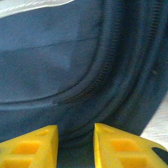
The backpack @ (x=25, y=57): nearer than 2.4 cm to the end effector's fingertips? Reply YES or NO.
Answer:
NO.
